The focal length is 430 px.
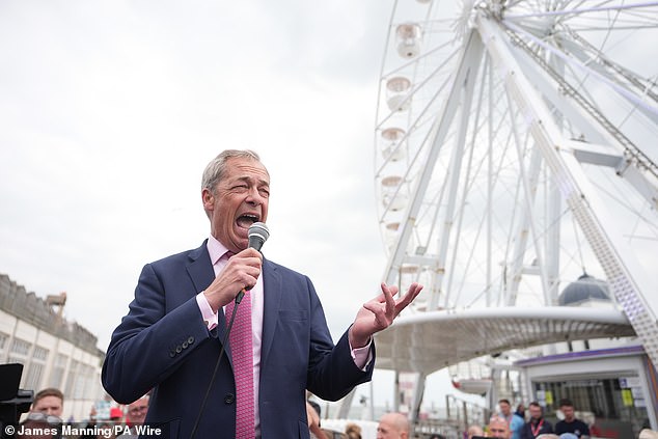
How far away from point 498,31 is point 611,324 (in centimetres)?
833

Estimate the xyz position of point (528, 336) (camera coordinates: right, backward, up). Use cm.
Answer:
(631, -1362, -370)

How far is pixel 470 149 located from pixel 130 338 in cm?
1559

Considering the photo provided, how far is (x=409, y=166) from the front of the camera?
53.6ft

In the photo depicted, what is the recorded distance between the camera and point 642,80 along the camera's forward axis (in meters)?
11.5

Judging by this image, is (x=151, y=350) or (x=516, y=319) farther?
(x=516, y=319)

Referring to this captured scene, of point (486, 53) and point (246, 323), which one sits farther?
point (486, 53)

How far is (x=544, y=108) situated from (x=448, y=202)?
5.95m

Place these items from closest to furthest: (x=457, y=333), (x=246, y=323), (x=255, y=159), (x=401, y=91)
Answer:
(x=246, y=323) → (x=255, y=159) → (x=457, y=333) → (x=401, y=91)

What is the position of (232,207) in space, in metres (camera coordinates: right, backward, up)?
(-0.35, -1.58, 0.05)

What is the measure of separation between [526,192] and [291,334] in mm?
15441

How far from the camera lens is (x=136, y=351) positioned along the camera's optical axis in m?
1.18

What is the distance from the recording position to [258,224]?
4.95 ft

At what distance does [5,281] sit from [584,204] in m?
13.4

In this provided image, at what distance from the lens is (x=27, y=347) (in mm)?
14000

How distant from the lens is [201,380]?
1.30 meters

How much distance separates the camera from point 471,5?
44.2 feet

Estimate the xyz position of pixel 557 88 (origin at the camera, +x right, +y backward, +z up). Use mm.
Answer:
(5474, -10320, 3128)

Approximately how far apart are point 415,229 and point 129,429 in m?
15.5

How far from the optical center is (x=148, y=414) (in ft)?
4.34

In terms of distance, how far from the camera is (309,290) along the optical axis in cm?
180

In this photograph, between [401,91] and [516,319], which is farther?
[401,91]

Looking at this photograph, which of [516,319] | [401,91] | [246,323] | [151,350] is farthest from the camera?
[401,91]
